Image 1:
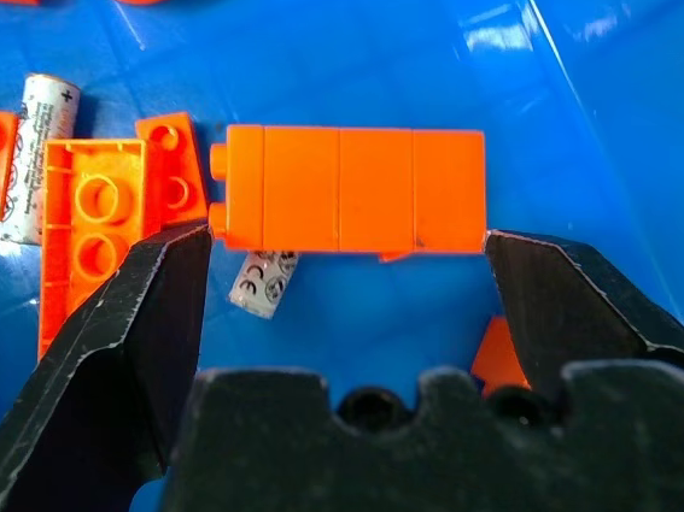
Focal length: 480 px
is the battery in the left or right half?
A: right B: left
B: left
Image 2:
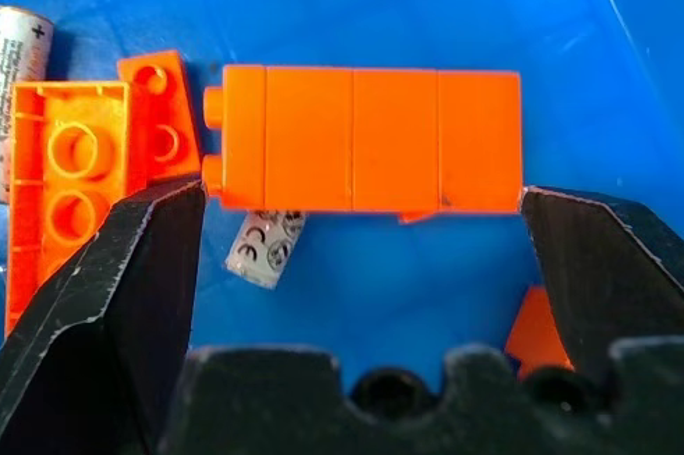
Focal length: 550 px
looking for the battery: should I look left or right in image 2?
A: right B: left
B: left
